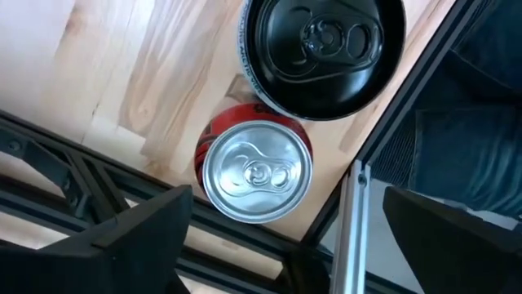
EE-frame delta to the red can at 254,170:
left by 1 cm, up by 0 cm, forward by 2 cm
